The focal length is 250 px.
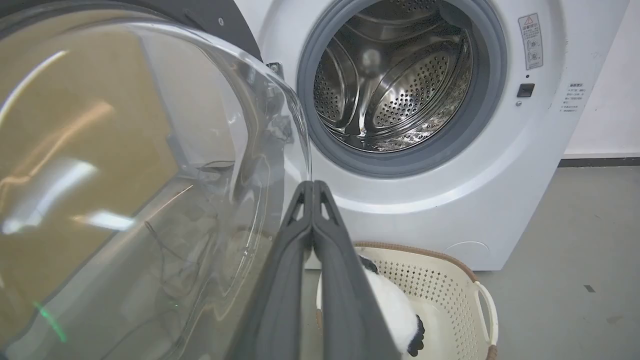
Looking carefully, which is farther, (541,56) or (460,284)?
(460,284)

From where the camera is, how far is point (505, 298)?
1.887 feet

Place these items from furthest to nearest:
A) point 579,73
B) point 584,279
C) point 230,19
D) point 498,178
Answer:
point 584,279
point 498,178
point 579,73
point 230,19

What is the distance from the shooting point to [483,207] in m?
0.497

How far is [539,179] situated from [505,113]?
16.0 centimetres

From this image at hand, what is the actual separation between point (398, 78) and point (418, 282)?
0.563m

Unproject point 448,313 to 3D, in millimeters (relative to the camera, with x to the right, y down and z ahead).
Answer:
(291, 314, 534)

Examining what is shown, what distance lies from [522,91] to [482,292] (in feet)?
1.168

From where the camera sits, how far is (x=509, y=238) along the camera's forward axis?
0.540 m

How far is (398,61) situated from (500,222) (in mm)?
499

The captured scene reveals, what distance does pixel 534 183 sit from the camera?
17.94 inches

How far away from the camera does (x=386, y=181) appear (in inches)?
19.86

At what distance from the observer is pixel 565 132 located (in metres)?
0.395

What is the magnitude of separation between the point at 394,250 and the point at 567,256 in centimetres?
54.3

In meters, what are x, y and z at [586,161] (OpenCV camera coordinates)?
(1.121, -0.047, 0.959)

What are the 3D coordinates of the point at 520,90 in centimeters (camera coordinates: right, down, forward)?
(33.0, -13.5, 38.4)

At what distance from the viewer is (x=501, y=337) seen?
504mm

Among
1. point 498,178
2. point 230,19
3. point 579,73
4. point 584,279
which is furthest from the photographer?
point 584,279

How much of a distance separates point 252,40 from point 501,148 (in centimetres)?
46.0

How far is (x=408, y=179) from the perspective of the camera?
0.498 m

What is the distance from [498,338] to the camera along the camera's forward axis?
50.3 cm

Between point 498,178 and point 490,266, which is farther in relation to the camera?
point 490,266
